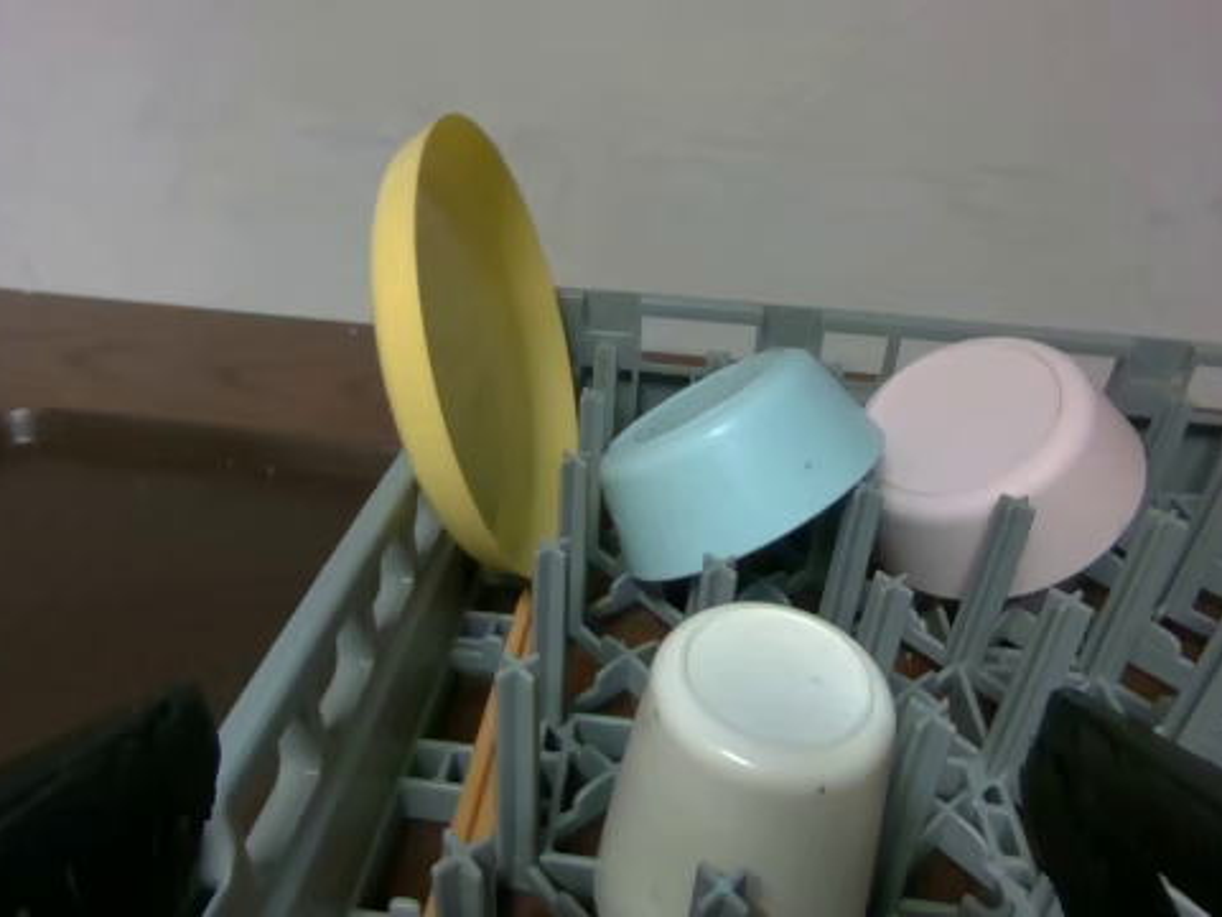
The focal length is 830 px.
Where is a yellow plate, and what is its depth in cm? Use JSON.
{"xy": [464, 306], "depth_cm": 33.8}
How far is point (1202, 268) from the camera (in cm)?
54.0
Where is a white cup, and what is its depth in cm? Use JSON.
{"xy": [759, 747], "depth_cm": 17.4}
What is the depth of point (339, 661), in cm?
24.3
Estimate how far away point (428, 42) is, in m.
0.539
